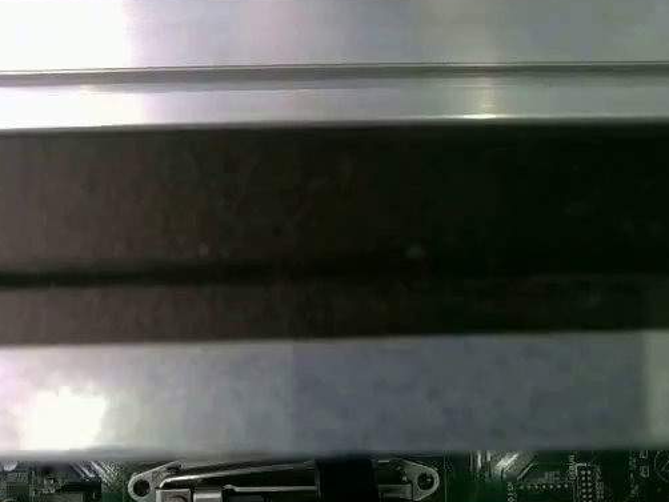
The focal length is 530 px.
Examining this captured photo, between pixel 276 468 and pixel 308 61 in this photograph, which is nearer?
pixel 276 468

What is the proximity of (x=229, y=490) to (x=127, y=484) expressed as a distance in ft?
0.11

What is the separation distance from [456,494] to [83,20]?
22.5cm

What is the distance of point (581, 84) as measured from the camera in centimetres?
22.0

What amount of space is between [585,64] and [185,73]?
6.35 inches

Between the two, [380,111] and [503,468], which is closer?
[503,468]

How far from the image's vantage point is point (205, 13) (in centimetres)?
20.9

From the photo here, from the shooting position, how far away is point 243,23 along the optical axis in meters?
0.21

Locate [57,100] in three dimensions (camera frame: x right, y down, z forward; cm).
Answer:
(-11.0, -6.0, 20.7)

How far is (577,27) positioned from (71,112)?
0.21 metres

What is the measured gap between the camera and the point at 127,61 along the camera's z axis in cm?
20.7

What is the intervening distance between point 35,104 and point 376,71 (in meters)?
0.14

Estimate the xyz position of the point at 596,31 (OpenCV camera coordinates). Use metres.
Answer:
(0.106, -0.089, 0.220)

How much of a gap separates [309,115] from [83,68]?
9.2 centimetres

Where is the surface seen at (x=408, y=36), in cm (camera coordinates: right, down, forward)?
(2.9, -8.6, 21.4)

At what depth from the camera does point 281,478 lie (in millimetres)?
170

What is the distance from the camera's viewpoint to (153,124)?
20.8cm

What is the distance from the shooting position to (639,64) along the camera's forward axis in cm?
22.1

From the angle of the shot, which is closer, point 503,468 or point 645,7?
point 503,468

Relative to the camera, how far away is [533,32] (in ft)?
0.71

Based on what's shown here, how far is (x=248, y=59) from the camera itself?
210 mm
